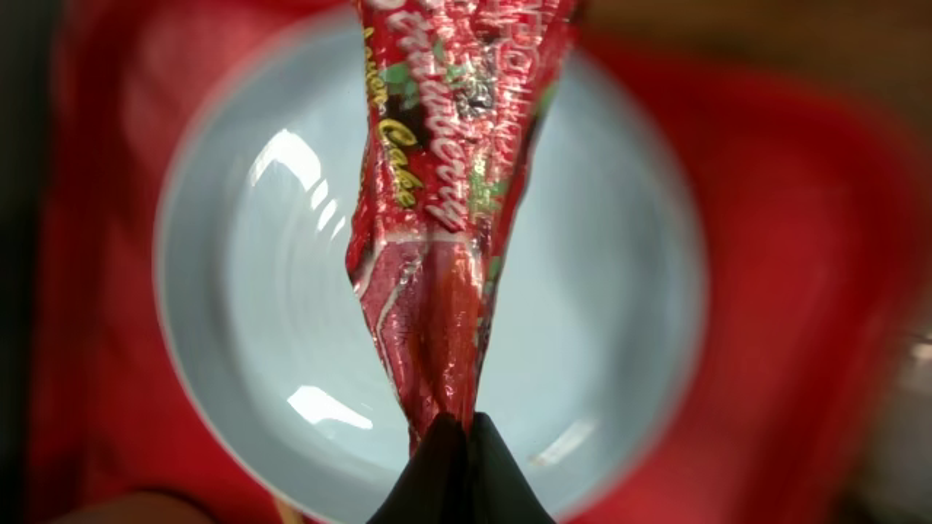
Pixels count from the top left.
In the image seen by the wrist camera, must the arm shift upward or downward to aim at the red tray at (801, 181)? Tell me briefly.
Up, in the camera frame.
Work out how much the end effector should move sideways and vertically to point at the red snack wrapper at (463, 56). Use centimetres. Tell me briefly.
Just 0.0 centimeters right and 6.9 centimeters up.
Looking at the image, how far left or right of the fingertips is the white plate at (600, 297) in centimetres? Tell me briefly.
It's 4.5 centimeters right.
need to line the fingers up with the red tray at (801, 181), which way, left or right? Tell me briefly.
For the red tray at (801, 181), it's right.
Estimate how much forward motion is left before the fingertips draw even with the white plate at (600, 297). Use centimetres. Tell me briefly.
Roughly 6.5 centimeters.
